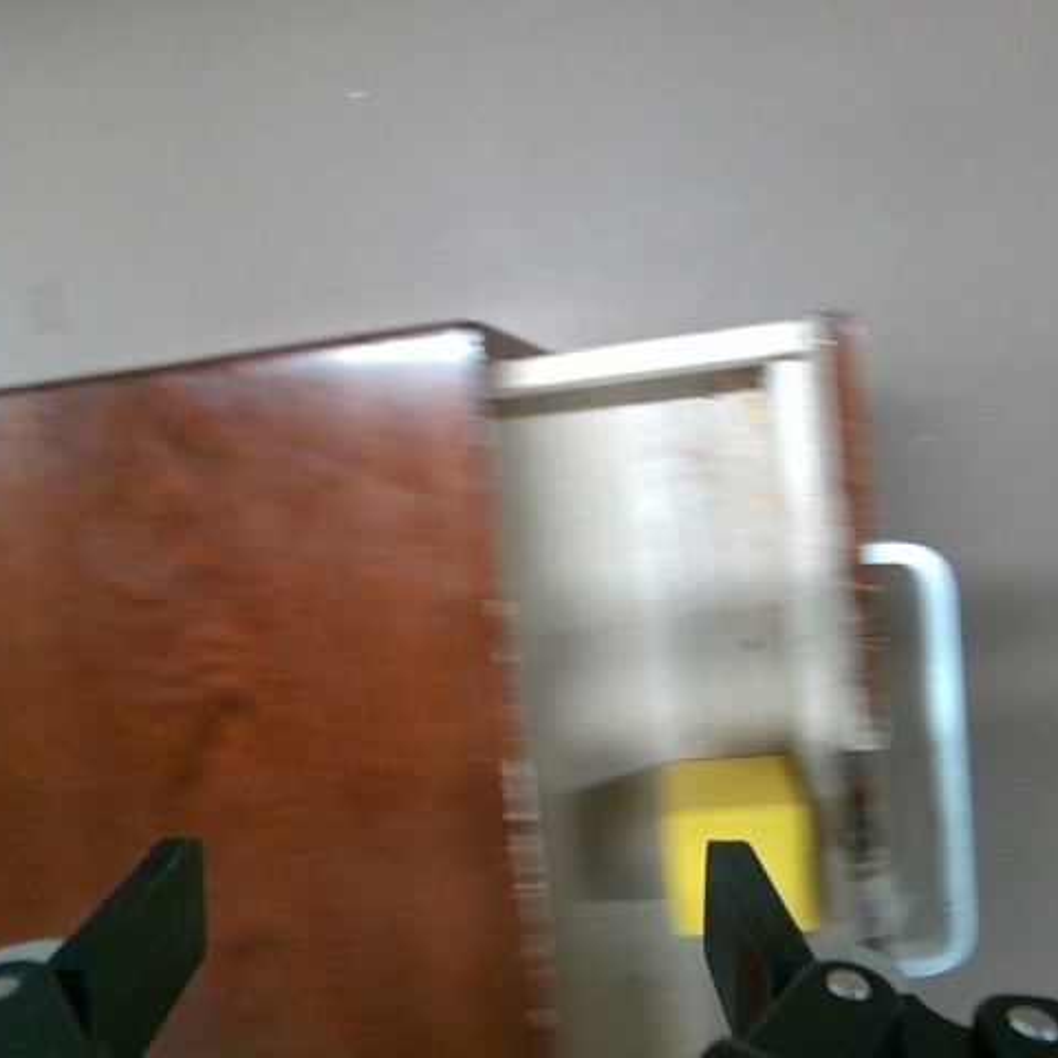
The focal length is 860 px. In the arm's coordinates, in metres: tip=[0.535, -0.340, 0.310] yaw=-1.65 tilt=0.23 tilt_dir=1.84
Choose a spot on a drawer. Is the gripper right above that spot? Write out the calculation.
Drawer: at (679, 552)
Where the gripper would land: (578, 627)
Gap right in the picture ≈ 0.037 m
Gap up in the picture ≈ 0.027 m
Picture right, in the arm's axes = (cos(yaw), sin(yaw)) = (cos(-1.65), sin(-1.65)) = (-0.079, -0.997)
Picture up, in the arm's axes = (-sin(yaw), cos(yaw)) = (0.997, -0.079)
Move = gap right · picture right + gap up · picture up = 0.037 · (-0.079, -0.997) + 0.027 · (0.997, -0.079) = (0.024, -0.039) m
Target = tip + move = (0.535, -0.340) + (0.024, -0.039) = (0.559, -0.379) m
Length of the move = √(0.024² + (-0.039)²) = 0.046 m
Lined up (within 0.02 m)? 0.046 ≥ 0.02, so no
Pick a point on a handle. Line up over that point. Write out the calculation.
Handle: at (951, 750)
Where the gripper would land: (578, 627)
Gap right in the picture ≈ 0.176 m
Gap up in the picture ≈ -0.099 m
Picture right, in the arm's axes = (cos(yaw), sin(yaw)) = (cos(-1.65), sin(-1.65)) = (-0.079, -0.997)
Picture up, in the arm's axes = (-sin(yaw), cos(yaw)) = (0.997, -0.079)
Move = gap right · picture right + gap up · picture up = 0.176 · (-0.079, -0.997) + (-0.099) · (0.997, -0.079) = (-0.113, -0.168) m
Target = tip + move = (0.535, -0.340) + (-0.113, -0.168) = (0.422, -0.508) m
Length of the move = √((-0.113)² + (-0.168)²) = 0.202 m
Lined up before moving (within 0.02 m)? 0.202 ≥ 0.02, so no
